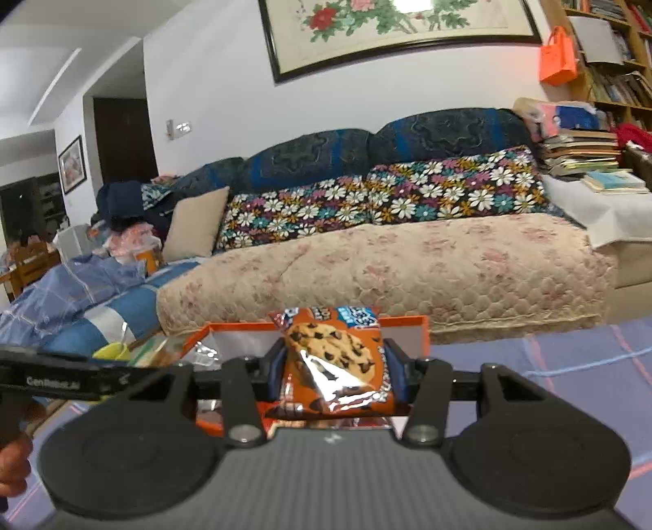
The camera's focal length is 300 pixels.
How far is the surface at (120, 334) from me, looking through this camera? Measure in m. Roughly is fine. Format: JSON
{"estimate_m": 0.82}

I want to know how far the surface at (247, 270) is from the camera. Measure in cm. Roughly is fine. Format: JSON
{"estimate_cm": 96}

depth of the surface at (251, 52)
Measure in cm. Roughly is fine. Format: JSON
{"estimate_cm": 155}

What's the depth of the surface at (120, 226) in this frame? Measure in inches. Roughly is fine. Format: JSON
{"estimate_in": 56}

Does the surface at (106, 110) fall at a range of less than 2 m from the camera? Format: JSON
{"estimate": false}

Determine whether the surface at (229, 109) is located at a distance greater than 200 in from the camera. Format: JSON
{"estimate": false}

